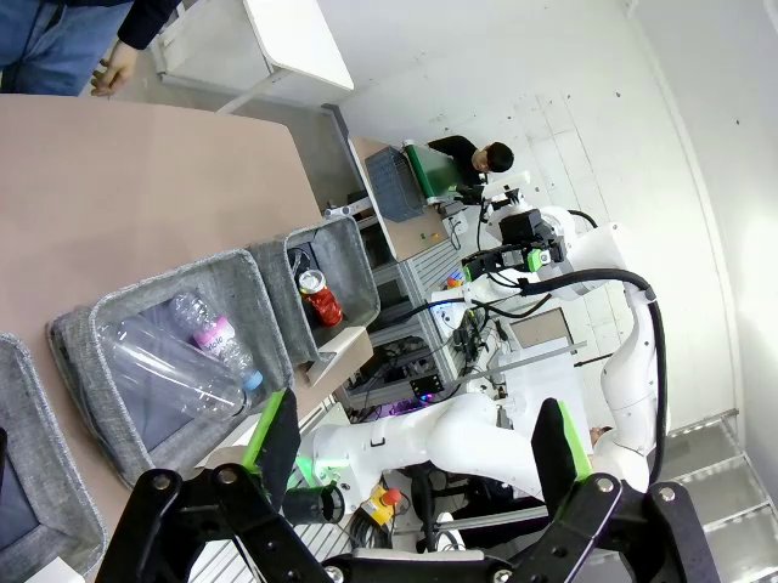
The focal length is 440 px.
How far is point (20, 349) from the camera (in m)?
0.276
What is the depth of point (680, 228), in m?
2.562
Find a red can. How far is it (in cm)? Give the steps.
Location: (314, 290)
Edges: (305, 271), (334, 325)
Apparent size = sqrt((334 - 305)^2 + (325 - 271)^2) = 61 px
Real size ≈ 11.9 cm
Distance from the camera = focal length * real size / apparent size = 440 * 11.9 / 61 = 85.8 cm
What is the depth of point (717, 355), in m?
2.766
